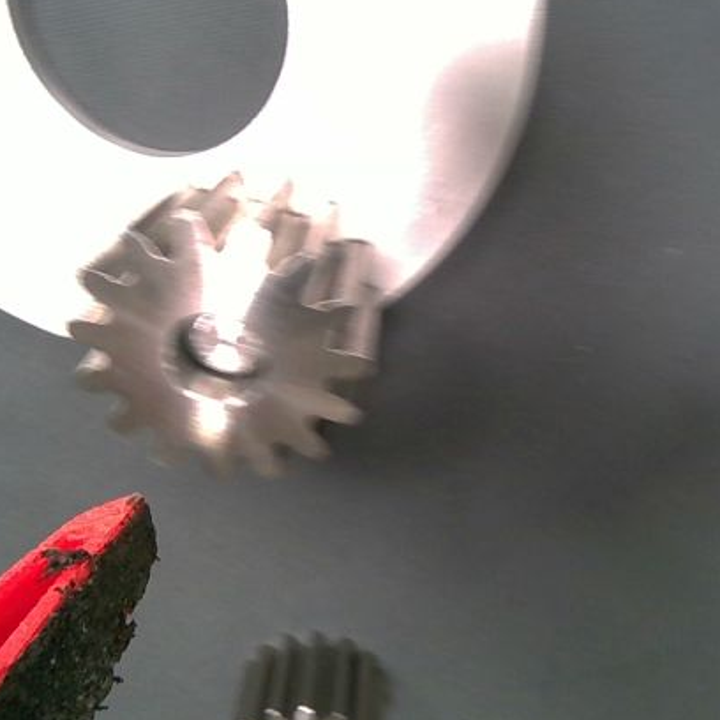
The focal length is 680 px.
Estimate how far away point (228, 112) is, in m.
0.131
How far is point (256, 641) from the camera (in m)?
0.190
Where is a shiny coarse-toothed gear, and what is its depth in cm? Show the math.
Position in the image: (311, 701)
Opposite edges: (240, 701), (383, 701)
Size in pixels = 383 − 240 = 143 px
True size ≈ 3.9 cm
Distance from the camera = focal length × true size / size in pixels = 680 × 3.9 / 143 = 18.5 cm
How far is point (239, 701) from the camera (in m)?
0.191
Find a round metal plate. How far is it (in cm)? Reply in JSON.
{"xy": [397, 106], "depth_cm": 12.7}
